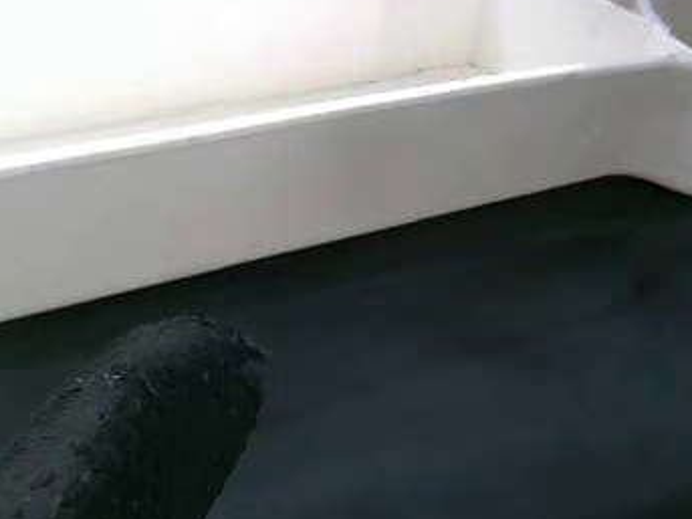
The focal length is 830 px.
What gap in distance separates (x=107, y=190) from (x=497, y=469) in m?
0.09

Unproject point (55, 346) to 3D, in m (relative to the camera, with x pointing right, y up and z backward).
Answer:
(-0.058, -0.018, -0.171)

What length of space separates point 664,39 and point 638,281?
6.5 centimetres

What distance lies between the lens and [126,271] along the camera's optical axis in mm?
180

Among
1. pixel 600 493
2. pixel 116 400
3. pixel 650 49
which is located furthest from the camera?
pixel 650 49

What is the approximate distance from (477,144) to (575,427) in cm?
6.8

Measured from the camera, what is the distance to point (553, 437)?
167mm

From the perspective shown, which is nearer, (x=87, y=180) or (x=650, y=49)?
(x=87, y=180)

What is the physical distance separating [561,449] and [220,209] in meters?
0.09

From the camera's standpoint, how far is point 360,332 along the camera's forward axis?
0.594 feet

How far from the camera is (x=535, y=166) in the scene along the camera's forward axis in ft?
0.67

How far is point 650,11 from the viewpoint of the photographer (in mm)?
221

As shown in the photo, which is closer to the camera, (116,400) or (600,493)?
(116,400)

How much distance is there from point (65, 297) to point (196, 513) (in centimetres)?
10.5

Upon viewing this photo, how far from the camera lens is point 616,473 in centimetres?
16.2

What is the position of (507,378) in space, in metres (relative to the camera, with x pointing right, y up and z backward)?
(0.035, -0.026, -0.176)

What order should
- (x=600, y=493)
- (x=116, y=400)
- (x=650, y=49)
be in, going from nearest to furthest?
(x=116, y=400) → (x=600, y=493) → (x=650, y=49)

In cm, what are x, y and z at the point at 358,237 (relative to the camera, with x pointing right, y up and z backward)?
(0.3, 0.5, -20.1)

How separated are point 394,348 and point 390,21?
108 millimetres

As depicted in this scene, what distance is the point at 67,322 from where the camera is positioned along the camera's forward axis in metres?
0.17

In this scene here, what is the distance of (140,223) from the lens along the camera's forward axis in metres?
0.17

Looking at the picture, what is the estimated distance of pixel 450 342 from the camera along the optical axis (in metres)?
0.18
